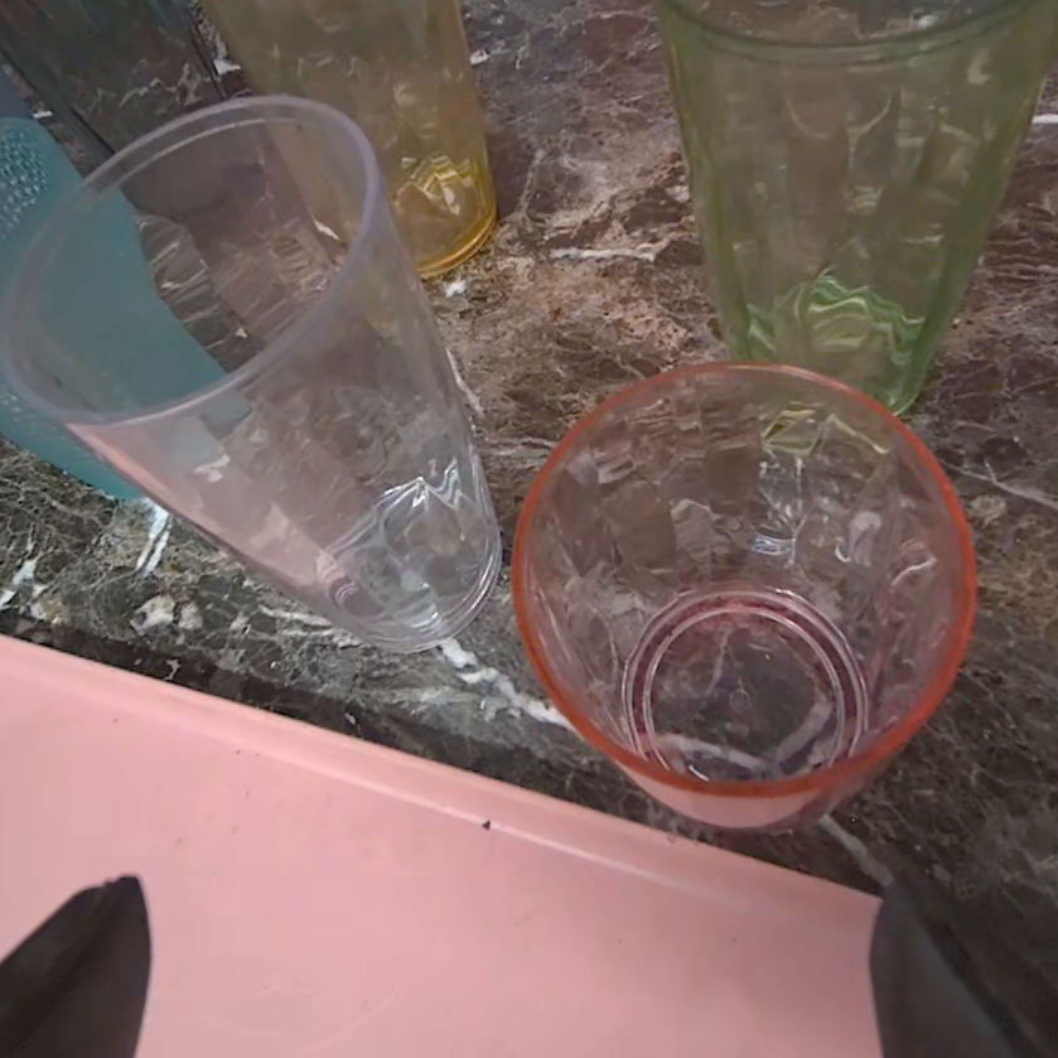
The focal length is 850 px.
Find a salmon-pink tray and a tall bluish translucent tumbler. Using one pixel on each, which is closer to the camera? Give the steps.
Salmon-pink tray: pixel (467, 976), depth ≈ 21.4 cm
Tall bluish translucent tumbler: pixel (315, 457), depth ≈ 17.2 cm
Comparison: 17.2 < 21.4
Answer: tall bluish translucent tumbler
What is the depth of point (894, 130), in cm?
16.1
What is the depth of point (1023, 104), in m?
0.168
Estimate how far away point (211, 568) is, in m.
0.305
